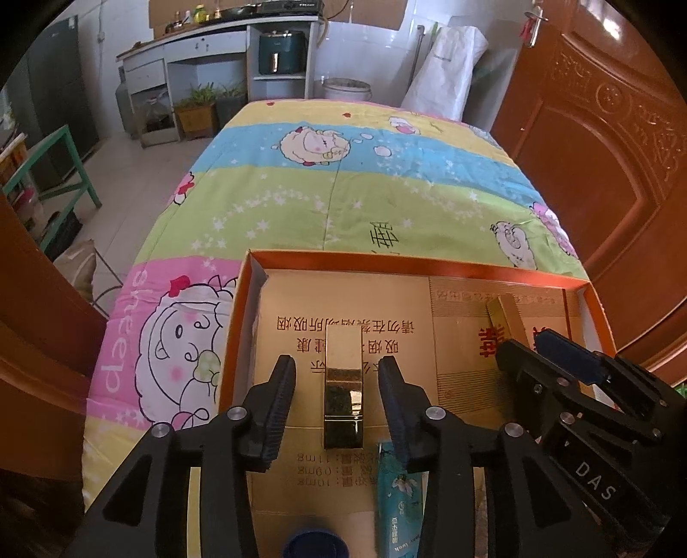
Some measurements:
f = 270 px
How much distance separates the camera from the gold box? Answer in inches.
about 5 in
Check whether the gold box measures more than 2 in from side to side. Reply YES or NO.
NO
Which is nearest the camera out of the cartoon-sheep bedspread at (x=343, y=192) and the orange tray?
the orange tray
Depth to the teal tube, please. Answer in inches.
about 4 in
